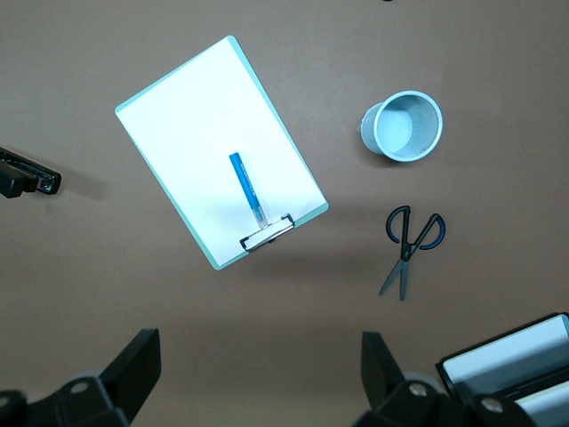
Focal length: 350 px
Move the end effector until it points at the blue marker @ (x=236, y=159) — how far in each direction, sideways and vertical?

64mm to the left, 102mm up.

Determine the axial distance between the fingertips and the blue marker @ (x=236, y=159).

387mm.

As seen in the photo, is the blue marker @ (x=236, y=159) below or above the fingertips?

Above.

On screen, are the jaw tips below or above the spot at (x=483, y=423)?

Above.

